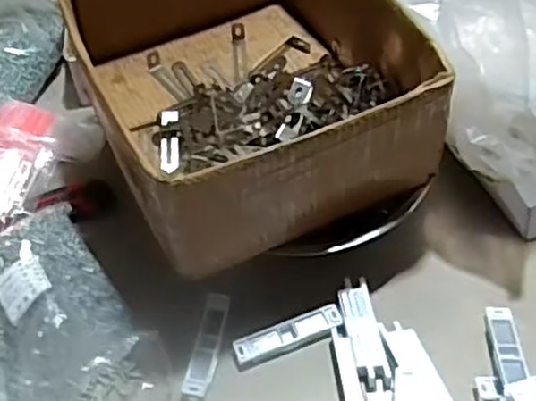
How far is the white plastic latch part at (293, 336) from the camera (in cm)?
61.1
